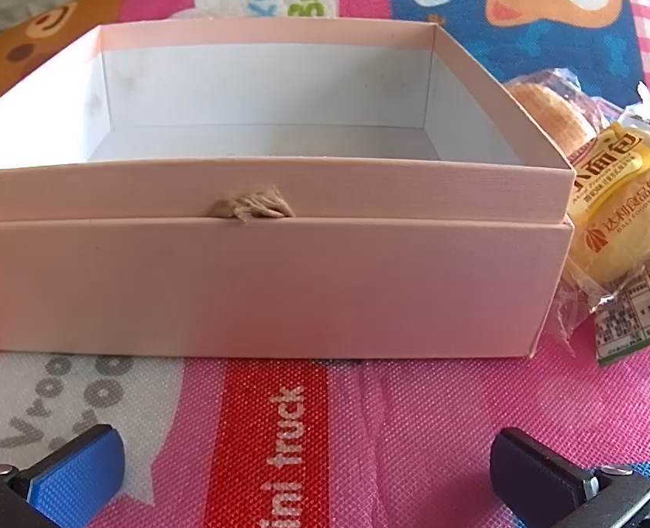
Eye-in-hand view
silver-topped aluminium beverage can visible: NO
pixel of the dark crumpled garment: not found
